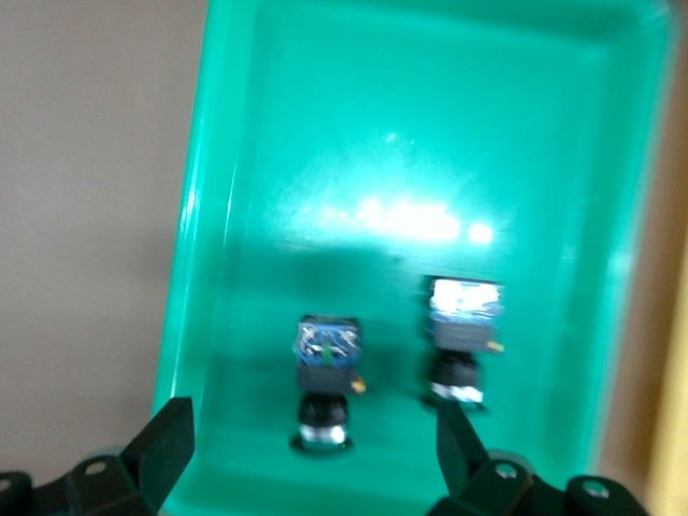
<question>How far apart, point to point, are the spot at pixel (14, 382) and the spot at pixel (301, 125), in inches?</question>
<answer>9.6 inches</answer>
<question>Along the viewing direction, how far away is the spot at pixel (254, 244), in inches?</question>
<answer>10.2 inches</answer>
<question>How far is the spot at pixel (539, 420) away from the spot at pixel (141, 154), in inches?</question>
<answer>11.8 inches</answer>
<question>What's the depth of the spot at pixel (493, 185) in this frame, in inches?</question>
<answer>10.1 inches</answer>
